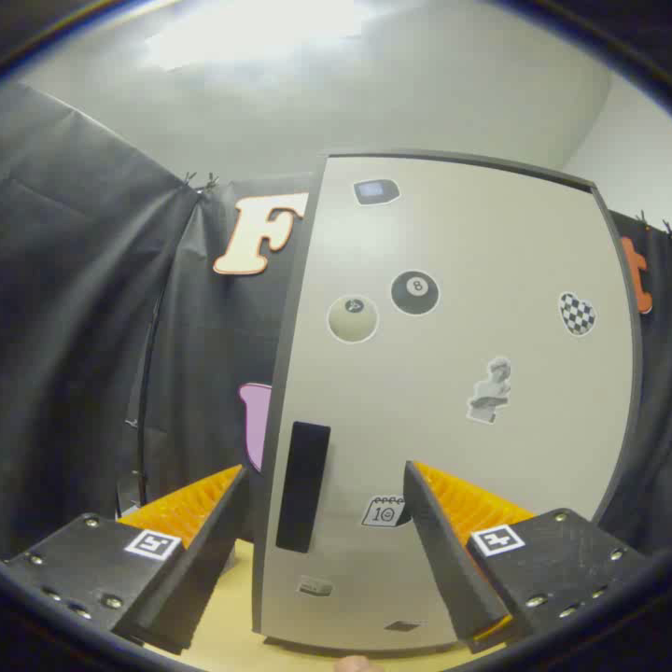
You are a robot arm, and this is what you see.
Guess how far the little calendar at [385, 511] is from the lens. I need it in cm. Roughly 21.6 cm.
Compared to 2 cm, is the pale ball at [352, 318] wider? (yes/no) Yes.
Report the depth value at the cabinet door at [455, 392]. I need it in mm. Roughly 226 mm.
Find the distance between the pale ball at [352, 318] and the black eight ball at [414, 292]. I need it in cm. Roughly 5.9 cm.
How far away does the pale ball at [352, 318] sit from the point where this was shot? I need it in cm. Roughly 25.4 cm.
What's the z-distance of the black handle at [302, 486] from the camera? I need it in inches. Roughly 9.0 in.
